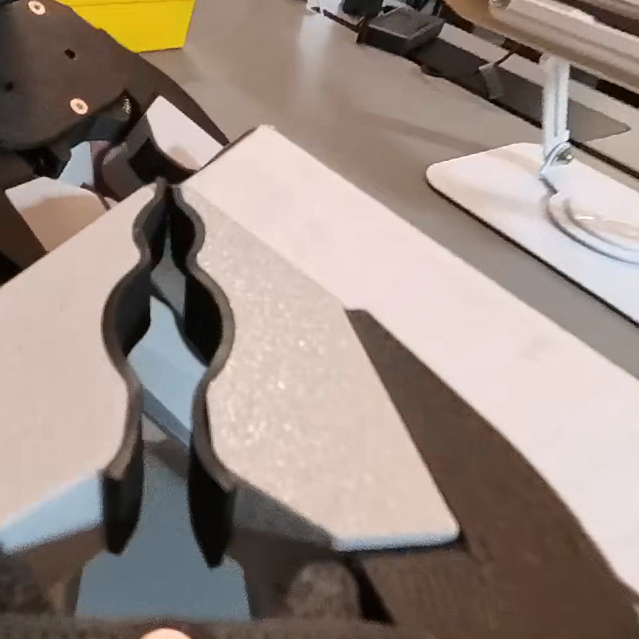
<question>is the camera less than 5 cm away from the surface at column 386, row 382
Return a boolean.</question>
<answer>false</answer>
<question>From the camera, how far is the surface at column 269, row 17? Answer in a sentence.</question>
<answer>The surface at column 269, row 17 sits 71.9 cm from the camera.</answer>
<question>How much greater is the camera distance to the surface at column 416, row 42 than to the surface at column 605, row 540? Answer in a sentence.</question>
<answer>Compared with the surface at column 605, row 540, the surface at column 416, row 42 is farther from the lens by 58.9 cm.</answer>
